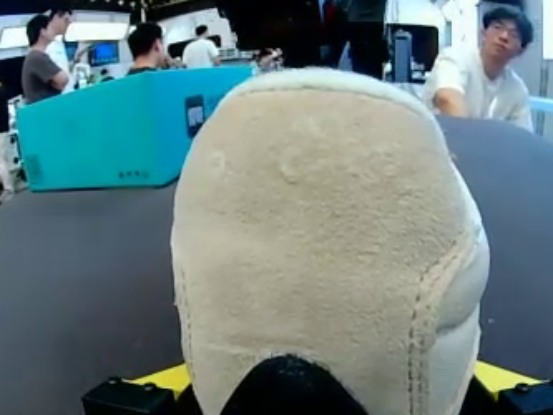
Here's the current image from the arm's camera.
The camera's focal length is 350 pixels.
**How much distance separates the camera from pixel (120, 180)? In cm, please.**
I'd estimate 42.9 cm.

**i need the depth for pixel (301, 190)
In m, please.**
It's about 0.058 m away.

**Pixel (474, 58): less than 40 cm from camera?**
No

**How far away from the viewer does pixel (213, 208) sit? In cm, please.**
About 6.6 cm from the camera.

